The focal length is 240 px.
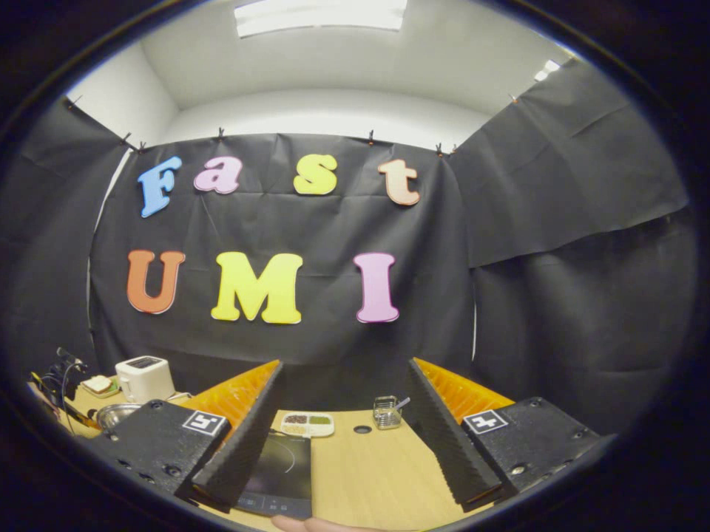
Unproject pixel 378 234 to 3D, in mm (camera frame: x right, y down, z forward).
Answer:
(99, -151, 999)

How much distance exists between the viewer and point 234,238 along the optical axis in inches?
35.20

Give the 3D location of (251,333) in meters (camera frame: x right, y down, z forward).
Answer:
(-0.396, 0.296, 0.826)

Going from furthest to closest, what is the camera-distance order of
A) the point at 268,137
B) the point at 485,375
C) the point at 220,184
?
the point at 268,137 > the point at 220,184 > the point at 485,375

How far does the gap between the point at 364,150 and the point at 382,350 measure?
3.610 feet

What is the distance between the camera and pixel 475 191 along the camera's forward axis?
3.162 feet

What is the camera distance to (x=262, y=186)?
970mm

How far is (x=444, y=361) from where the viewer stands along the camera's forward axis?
2.884ft

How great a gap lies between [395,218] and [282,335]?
2.403ft

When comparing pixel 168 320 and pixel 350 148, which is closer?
pixel 168 320

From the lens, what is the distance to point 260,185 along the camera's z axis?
0.970 metres

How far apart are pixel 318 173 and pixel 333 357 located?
2.981 ft

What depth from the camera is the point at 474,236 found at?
96.8 cm

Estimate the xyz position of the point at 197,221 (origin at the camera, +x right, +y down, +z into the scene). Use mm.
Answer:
(-686, -228, 860)

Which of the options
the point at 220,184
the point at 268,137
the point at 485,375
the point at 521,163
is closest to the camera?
the point at 521,163

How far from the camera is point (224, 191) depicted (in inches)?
35.89

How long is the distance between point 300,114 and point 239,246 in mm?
1331

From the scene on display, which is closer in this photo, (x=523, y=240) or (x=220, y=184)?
(x=523, y=240)

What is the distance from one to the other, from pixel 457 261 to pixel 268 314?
2.714 feet

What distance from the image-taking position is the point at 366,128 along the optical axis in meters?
1.201

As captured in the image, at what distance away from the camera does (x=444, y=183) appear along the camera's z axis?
3.652 feet

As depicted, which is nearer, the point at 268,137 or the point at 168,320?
the point at 168,320

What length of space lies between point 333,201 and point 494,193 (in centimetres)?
70.4
